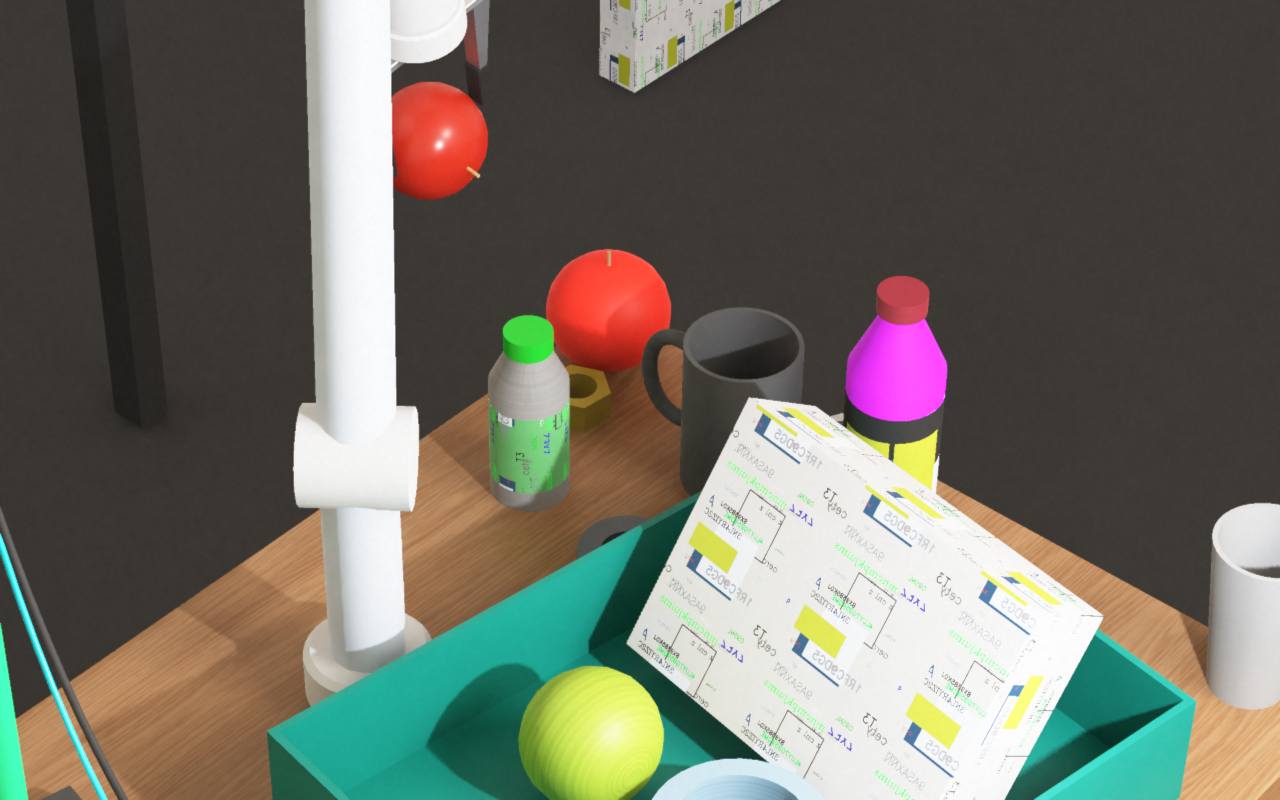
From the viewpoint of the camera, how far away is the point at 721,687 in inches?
69.48

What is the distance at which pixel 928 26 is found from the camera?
3862mm

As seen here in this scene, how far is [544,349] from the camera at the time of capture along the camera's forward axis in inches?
74.31

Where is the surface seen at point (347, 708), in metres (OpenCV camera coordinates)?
(-0.158, 0.167, 1.728)

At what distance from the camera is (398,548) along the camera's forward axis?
1752 millimetres

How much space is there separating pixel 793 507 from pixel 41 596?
58.38 inches

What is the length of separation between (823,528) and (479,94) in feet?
1.697

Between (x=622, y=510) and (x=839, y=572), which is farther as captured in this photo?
(x=622, y=510)

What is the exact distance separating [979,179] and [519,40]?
0.597 meters

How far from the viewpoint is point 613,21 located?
12.142ft

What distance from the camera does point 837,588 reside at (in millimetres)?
1720

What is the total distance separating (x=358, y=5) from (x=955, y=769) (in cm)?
49.9

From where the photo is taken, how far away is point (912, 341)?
1.837 m

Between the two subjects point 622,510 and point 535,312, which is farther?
point 535,312

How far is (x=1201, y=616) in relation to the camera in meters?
3.064

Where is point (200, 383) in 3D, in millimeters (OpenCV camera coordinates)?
(-456, -17, 3318)

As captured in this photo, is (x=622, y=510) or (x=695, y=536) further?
(x=622, y=510)
